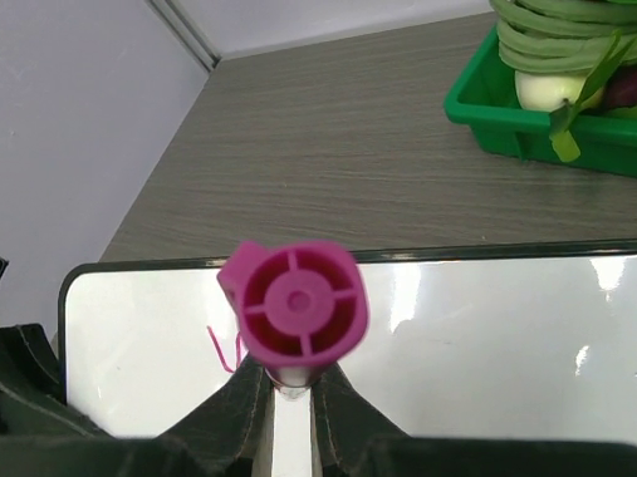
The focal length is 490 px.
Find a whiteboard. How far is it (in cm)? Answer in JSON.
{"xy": [574, 345], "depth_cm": 17.8}
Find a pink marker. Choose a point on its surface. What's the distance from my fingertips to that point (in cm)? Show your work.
Where the fingertips would meet: pixel (292, 360), depth ≈ 14.9 cm
Pink marker: pixel (295, 295), depth ≈ 6.2 cm
Ahead = object depth - fingertip depth = 6.2 - 14.9 = -8.7 cm
Right of the fingertips ≈ 0.2 cm
Down from the fingertips ≈ -1.9 cm
Total distance = sqrt(ahead^2 + right^2 + down^2) = sqrt((-8.7)^2 + 0.2^2 + (-1.9)^2) = 8.9 cm
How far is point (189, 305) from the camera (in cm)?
26.2
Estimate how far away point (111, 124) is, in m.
0.739
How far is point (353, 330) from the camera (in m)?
0.061
